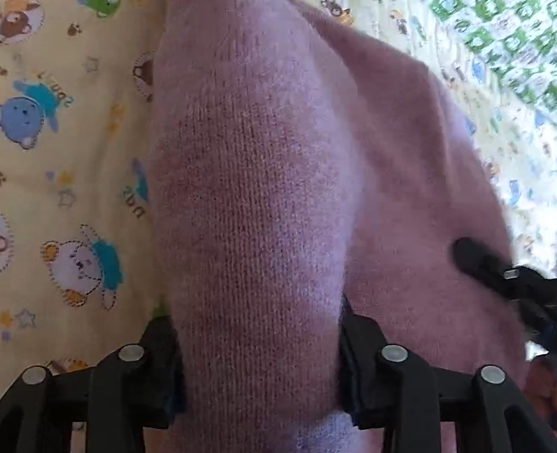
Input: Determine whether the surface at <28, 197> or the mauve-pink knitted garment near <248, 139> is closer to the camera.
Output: The nearer one is the mauve-pink knitted garment near <248, 139>.
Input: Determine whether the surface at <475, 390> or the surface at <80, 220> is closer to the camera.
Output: The nearer one is the surface at <475, 390>.
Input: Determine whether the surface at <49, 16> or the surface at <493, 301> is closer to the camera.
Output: The nearer one is the surface at <49, 16>.
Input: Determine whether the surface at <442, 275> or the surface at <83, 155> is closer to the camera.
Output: The nearer one is the surface at <83, 155>.
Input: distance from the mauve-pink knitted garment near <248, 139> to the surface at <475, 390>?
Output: Roughly 0.094 m in a straight line.
